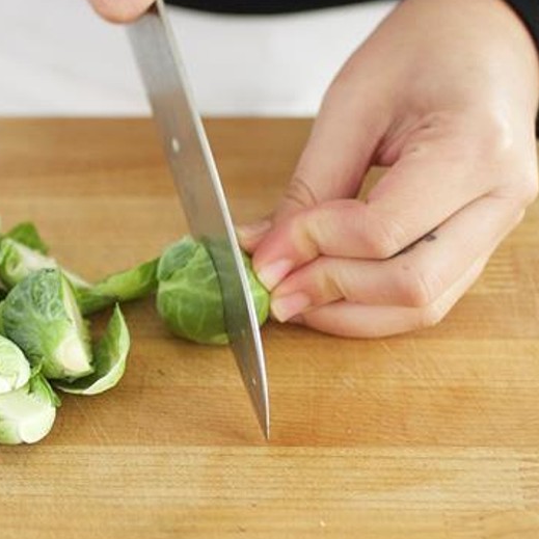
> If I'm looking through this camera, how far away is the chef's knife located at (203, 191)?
About 82.0 centimeters from the camera.
